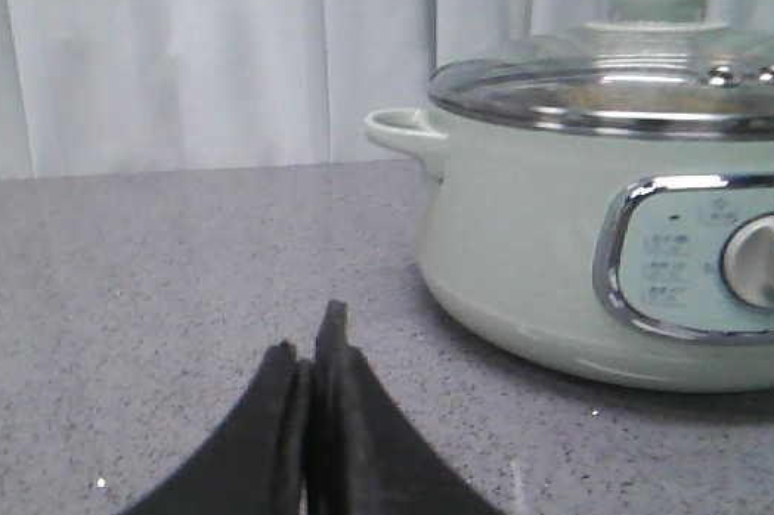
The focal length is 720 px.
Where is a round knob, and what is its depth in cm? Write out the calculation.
Position in the image: (758, 251)
Endpoints: (757, 219), (757, 306)
Size in pixels = 306 - 219 = 87 px
True size ~ 3.6 cm
Distance = focal length * true size / size in pixels = 720 * 3.6 / 87 = 29.8 cm
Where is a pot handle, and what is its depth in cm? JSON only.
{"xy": [403, 132], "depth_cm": 37.3}
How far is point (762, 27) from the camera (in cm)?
78.6
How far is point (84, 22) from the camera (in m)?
0.714
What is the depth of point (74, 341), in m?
0.427
